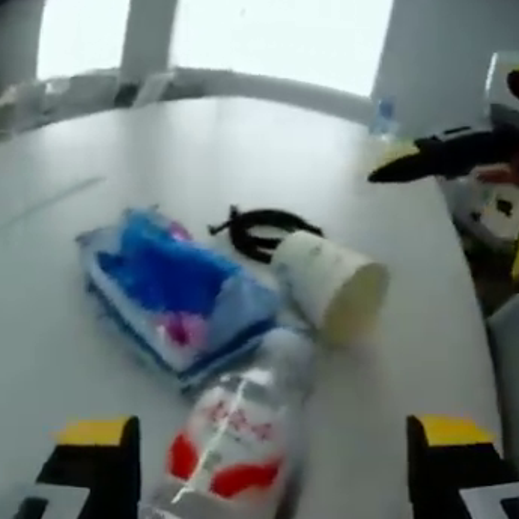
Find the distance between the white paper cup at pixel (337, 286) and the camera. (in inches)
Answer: 8.3 inches
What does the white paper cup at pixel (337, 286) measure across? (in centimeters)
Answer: 5.9 centimeters
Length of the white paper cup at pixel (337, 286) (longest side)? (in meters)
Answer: 0.094 meters
